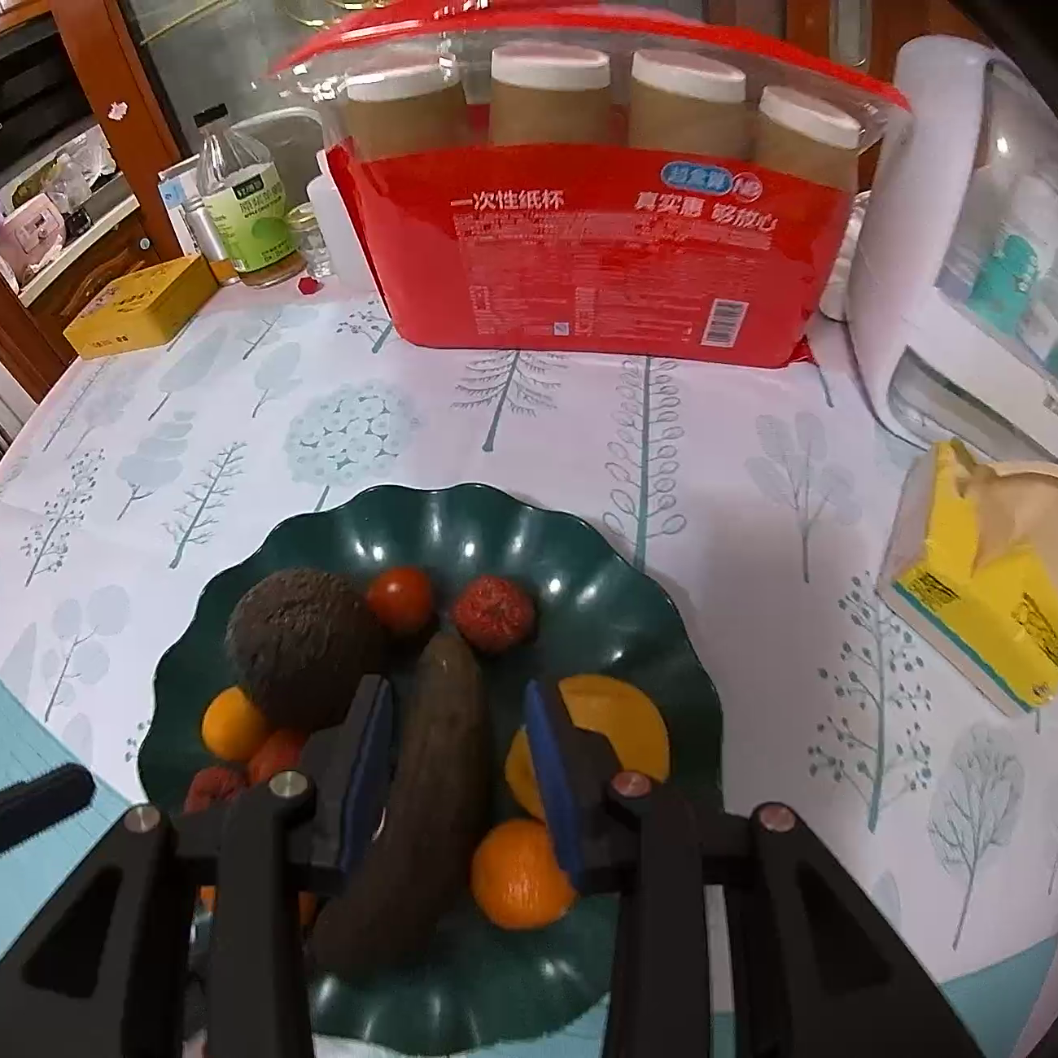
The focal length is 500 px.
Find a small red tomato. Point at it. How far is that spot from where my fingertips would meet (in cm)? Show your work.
Where the fingertips would meet: at (461, 697), depth ~ 12.9 cm
Small red tomato: at (398, 596), depth ~ 19.9 cm
Ahead = object depth - fingertip depth = 19.9 - 12.9 = 7.0 cm
Right of the fingertips ~ -2.5 cm
Down from the fingertips ~ -2.2 cm
Straight-line distance = sqrt(ahead**2 + right**2 + down**2) = sqrt(7.0**2 + (-2.5)**2 + (-2.2)**2) = 7.8 cm
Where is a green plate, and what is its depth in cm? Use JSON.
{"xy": [484, 985], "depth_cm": 13.4}
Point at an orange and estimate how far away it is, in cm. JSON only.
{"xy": [520, 887], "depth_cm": 13.1}
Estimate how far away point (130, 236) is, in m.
0.972
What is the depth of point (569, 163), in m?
0.167
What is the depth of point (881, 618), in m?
0.181
